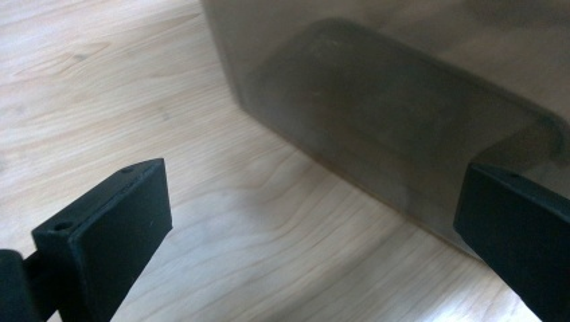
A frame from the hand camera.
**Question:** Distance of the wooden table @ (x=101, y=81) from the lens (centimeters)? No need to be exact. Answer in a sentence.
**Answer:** The distance from the camera to the wooden table @ (x=101, y=81) is 20 cm.

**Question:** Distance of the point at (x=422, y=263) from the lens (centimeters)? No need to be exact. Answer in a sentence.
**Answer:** The distance from the camera to the point at (x=422, y=263) is 14 cm.

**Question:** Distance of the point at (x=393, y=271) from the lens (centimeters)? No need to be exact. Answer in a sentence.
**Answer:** The distance from the camera to the point at (x=393, y=271) is 14 cm.

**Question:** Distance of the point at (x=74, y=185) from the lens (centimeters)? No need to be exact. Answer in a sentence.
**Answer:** The distance from the camera to the point at (x=74, y=185) is 15 cm.

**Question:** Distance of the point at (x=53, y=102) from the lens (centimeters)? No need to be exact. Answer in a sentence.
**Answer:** The distance from the camera to the point at (x=53, y=102) is 19 cm.

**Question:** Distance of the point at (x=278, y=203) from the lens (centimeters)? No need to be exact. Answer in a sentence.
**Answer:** The distance from the camera to the point at (x=278, y=203) is 15 cm.

